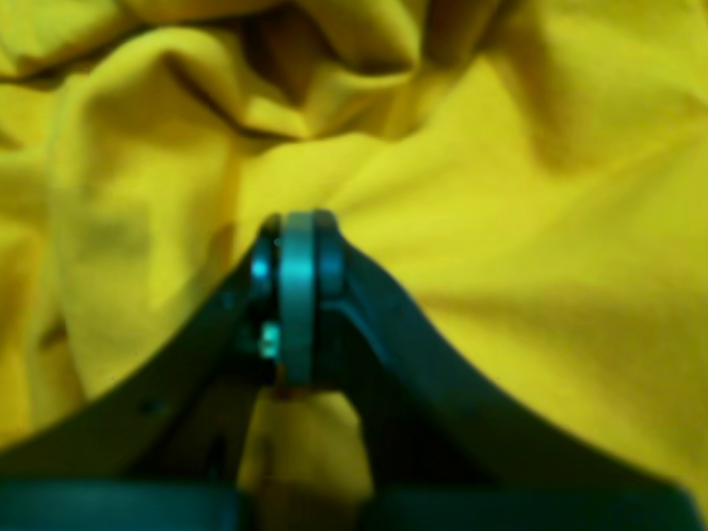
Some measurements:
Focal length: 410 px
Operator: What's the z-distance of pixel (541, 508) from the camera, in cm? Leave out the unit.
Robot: 4.0
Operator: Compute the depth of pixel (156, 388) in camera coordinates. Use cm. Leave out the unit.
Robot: 5.9
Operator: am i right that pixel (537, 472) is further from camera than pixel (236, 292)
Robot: no
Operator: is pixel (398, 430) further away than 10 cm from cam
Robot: no
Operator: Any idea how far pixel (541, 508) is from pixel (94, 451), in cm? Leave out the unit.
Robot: 4.9
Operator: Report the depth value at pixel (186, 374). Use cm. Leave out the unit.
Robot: 6.2
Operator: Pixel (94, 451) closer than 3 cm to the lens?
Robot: no
